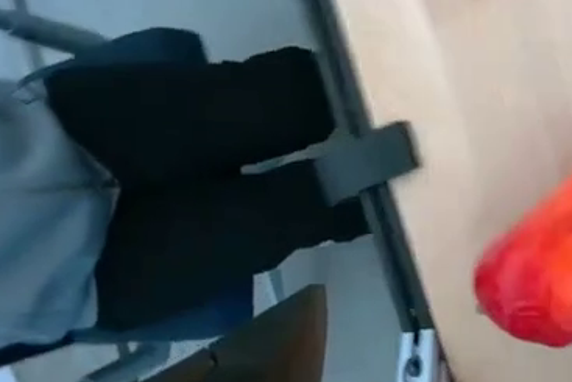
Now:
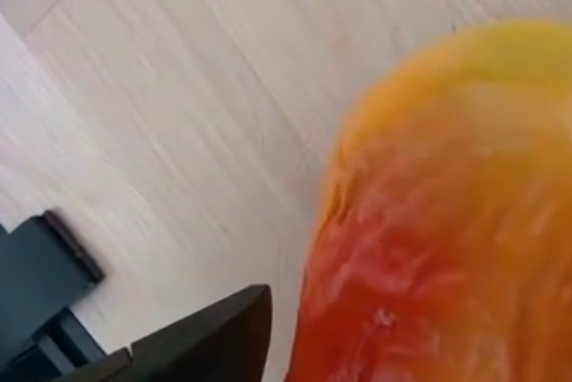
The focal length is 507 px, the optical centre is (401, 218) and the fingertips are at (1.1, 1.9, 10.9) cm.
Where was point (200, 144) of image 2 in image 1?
[508, 101]
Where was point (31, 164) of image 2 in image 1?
[408, 95]
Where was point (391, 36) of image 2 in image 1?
out of view
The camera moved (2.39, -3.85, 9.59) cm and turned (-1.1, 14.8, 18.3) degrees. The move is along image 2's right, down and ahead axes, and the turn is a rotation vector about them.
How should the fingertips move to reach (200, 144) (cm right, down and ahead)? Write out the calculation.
Same point in image 1: (508, 101)
Lens distortion: small
With the camera's turn undone = (508, 101) rotated by (1.1, -14.8, -18.3) degrees = (335, 85)
Disparity in x = 335 − 200 = 135 px
Pixels from centre = 335 − 401 = -66 px
Depth = (focal length × move right − pixels from centre × move ahead) ÷ disparity = (507 × 2.39 − (-66) × 9.59) ÷ 135 = (1211.73 − (-632.94)) ÷ 135 = 1844.67 ÷ 135 = 13.7 cm
Right of the camera = (x − centre x) × depth ÷ focal length = (200 − 401) × 13.7 ÷ 507 = -5.4 cm
Down from the camera = (y − centre y) × depth ÷ focal length = (144 − 218) × 13.7 ÷ 507 = -2.0 cm
Offset = (right, down, depth) − fingertips = (-5.4, -2.0, 13.7) − (1.1, 1.9, 10.9) = (-6.5, -3.9, 2.8) cm
Between the fingers? no
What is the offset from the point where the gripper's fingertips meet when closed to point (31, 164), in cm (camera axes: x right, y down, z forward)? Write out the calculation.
Same point in image 1: (408, 95)
Lens distortion: small
With the camera's turn undone = (408, 95) rotated by (1.1, -14.8, -18.3) degrees = (233, 105)
Disparity in x = 233 − 31 = 202 px
Pixels from centre = 233 − 401 = -168 px
Depth = (focal length × move right − pixels from centre × move ahead) ÷ disparity = (507 × 2.39 − (-168) × 9.59) ÷ 202 = (1211.73 − (-1611.12)) ÷ 202 = 2822.85 ÷ 202 = 14.0 cm
Right of the camera = (x − centre x) × depth ÷ focal length = (31 − 401) × 14.0 ÷ 507 = -10.2 cm
Down from the camera = (y − centre y) × depth ÷ focal length = (164 − 218) × 14.0 ÷ 507 = -1.5 cm
Offset = (right, down, depth) − fingertips = (-10.2, -1.5, 14.0) − (1.1, 1.9, 10.9) = (-11.3, -3.4, 3.1) cm
Between the fingers? no
